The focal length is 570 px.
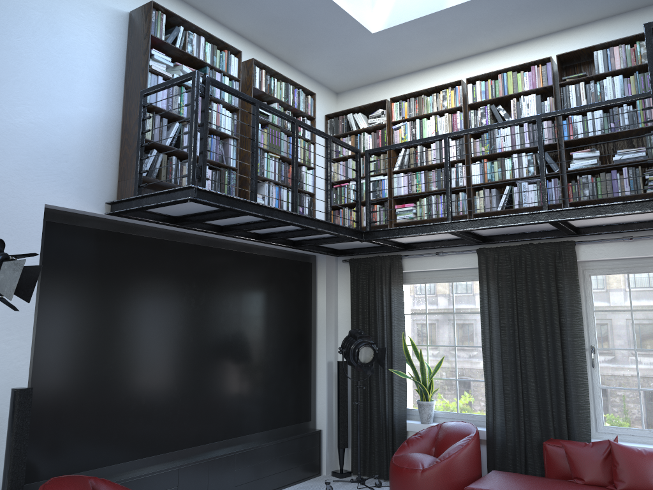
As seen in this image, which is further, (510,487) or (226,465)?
(226,465)

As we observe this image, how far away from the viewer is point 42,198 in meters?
3.89

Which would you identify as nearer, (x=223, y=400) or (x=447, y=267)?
(x=223, y=400)

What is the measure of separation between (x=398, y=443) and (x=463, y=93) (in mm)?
3721

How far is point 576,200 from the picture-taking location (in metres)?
5.11

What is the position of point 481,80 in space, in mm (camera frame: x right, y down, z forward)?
(1621, -1491, 5924)

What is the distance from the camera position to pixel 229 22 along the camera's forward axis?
5.54 metres

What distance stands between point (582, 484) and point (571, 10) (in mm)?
4163

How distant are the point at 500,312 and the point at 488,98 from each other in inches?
84.6

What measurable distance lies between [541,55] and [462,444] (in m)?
3.87

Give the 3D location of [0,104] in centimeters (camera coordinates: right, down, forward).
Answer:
(-215, -77, 373)

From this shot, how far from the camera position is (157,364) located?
15.3ft

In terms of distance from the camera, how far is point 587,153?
5.13m

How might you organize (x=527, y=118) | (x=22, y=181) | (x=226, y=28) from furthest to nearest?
(x=226, y=28) > (x=527, y=118) > (x=22, y=181)

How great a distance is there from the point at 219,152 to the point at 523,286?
3114 mm

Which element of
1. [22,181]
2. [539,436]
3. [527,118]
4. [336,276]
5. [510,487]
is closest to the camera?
[22,181]

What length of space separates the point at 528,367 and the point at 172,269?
3374mm

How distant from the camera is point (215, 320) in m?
5.25

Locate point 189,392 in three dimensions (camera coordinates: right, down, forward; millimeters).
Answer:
(-1189, 1480, 4912)

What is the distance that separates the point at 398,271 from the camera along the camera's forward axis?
623 centimetres

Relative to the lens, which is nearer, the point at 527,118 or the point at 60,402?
the point at 60,402

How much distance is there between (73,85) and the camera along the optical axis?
13.7ft

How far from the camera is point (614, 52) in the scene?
512 cm
